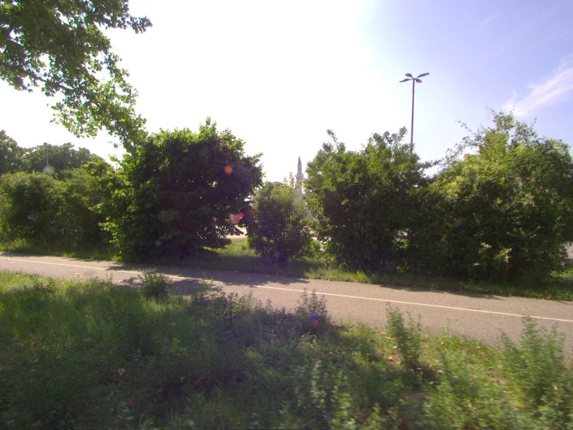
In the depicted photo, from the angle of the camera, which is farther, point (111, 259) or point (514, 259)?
point (111, 259)

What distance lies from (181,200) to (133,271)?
3.38 metres

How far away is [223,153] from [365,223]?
5.62m

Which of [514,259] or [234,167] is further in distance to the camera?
[234,167]

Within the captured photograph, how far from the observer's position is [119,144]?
11.6 metres

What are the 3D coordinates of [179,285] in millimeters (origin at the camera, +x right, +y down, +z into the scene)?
(-2572, 1622, 8292)

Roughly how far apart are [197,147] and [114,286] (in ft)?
20.4

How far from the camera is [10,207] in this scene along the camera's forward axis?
1779 cm

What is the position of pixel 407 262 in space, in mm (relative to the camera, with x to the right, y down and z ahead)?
(3622, 1362, 10778)

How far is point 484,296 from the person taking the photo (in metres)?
7.51

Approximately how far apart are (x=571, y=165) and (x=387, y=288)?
4.50m

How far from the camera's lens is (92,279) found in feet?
26.0

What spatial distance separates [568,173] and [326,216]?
18.0 ft

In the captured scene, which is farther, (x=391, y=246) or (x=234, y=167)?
(x=234, y=167)

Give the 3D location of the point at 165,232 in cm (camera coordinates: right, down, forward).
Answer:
(-446, 61, 1272)

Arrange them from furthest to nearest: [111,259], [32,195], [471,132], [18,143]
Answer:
[18,143]
[32,195]
[111,259]
[471,132]

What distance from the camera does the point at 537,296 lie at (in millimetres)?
7332

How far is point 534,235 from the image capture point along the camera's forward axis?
804 centimetres

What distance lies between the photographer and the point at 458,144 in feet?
27.5

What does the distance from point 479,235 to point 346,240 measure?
335 centimetres

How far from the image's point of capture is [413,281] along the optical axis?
8721 millimetres

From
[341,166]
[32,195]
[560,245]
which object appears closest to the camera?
[560,245]

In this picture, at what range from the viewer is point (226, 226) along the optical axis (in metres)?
13.9
